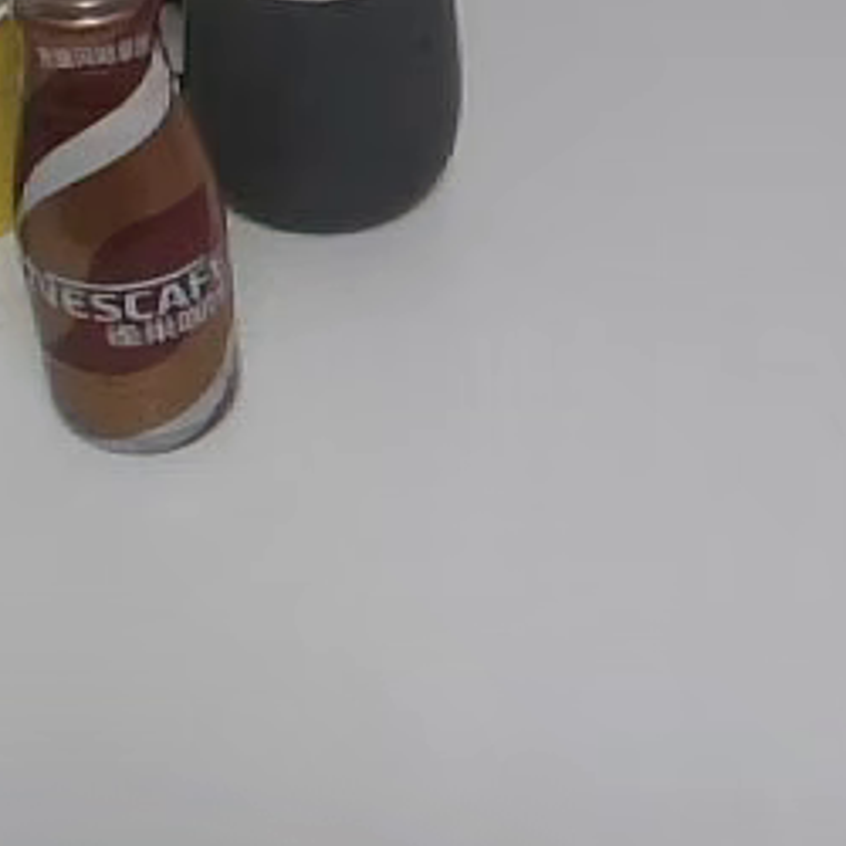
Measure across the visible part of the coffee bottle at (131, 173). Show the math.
Physical size ≈ 4.8 cm
Edges: (19, 195), (205, 160)
Size in pixels = √((205 - 19)² + (195 - 160)²) = 189 px
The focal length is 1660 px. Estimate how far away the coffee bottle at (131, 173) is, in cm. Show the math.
Depth = focal length · physical size / size in pixels = 1660 · 4.8 / 189 = 42.2 cm
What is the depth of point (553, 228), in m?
0.536
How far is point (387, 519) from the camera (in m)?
0.459
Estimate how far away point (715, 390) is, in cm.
48.8
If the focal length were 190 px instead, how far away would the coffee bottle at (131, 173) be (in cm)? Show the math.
Depth = focal length · physical size / size in pixels = 190 · 4.8 / 189 = 4.8 cm
